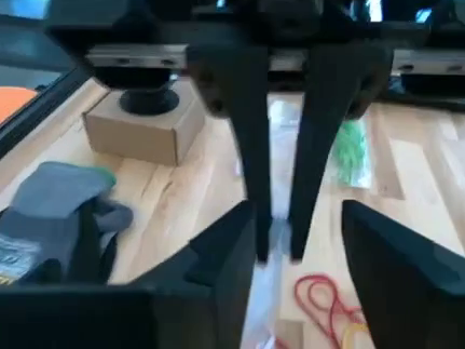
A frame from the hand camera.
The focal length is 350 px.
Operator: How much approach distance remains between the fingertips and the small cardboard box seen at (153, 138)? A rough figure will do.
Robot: Ignoring sideways offset, the small cardboard box is ahead of the fingertips along the gripper's pointing direction by 265mm.
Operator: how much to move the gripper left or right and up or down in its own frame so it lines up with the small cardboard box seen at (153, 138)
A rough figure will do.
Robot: To center the small cardboard box seen at (153, 138) on the tool axis, the gripper moves 137mm left and 55mm down.
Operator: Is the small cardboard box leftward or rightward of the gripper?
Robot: To reach the small cardboard box, the hand has to go left.
